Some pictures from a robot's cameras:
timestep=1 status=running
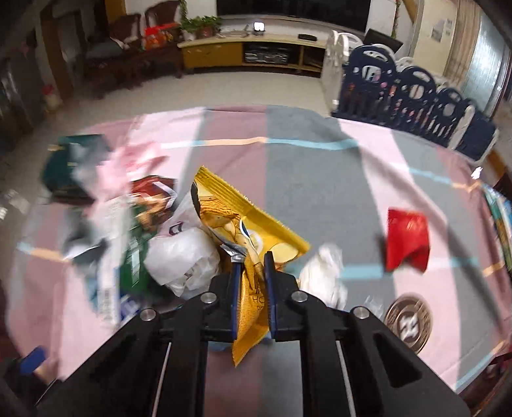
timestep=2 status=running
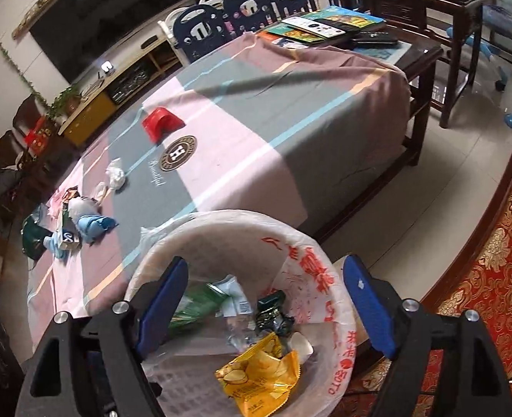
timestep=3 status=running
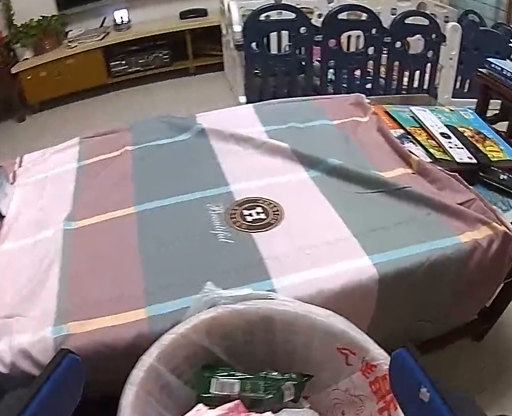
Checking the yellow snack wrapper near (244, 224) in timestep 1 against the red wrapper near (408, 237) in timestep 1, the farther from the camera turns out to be the red wrapper.
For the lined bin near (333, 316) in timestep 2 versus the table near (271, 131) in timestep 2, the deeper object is the table.
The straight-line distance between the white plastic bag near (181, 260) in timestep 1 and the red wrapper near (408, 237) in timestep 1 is 22.3 cm.
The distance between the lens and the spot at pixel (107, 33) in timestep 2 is 160.2 cm.
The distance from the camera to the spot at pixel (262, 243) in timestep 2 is 28.2 cm.
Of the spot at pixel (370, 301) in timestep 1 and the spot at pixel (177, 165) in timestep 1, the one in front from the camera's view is the spot at pixel (370, 301) in timestep 1.
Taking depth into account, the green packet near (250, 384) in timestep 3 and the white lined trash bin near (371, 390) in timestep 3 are 13.0 cm apart.
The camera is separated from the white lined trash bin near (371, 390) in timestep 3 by 34.0 cm.
